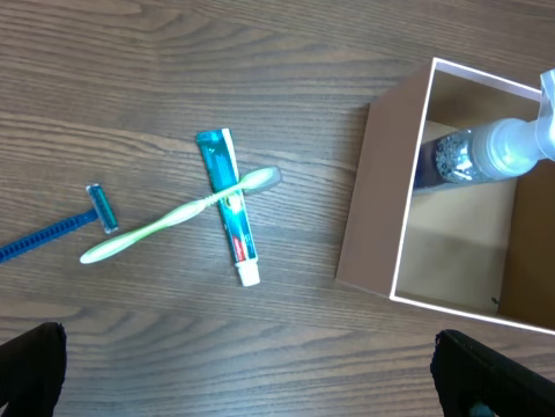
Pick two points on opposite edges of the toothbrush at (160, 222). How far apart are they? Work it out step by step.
True span ~ 18.9 cm
Endpoints: (81, 257), (279, 171)
Span in the image = sqrt((279 - 81)**2 + (257 - 171)**2) = 216 px
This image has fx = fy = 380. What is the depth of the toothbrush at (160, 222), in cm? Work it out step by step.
Depth = focal length * true span / span in the image = 380 * 18.9 / 216 = 33.2 cm
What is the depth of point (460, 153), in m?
0.272
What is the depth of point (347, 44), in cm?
38.5
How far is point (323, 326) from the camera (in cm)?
36.1
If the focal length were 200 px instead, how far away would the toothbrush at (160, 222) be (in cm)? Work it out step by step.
Depth = focal length * true span / span in the image = 200 * 18.9 / 216 = 17.5 cm
